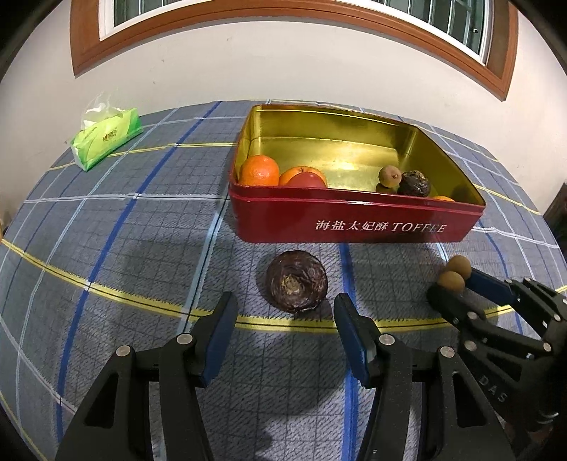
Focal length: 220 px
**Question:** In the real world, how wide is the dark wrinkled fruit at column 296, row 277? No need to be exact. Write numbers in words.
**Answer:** Three centimetres.

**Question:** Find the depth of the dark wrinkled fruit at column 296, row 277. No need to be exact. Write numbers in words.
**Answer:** Twelve centimetres.

